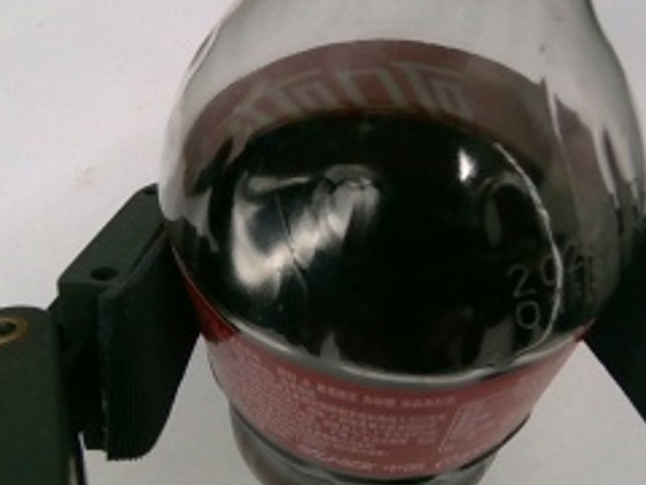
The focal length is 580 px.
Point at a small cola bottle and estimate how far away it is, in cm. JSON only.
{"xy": [402, 187], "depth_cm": 6.8}
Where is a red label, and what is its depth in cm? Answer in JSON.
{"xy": [375, 432], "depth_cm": 7.8}
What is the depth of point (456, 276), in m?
0.069
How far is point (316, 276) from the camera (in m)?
0.070
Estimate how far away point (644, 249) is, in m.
0.089
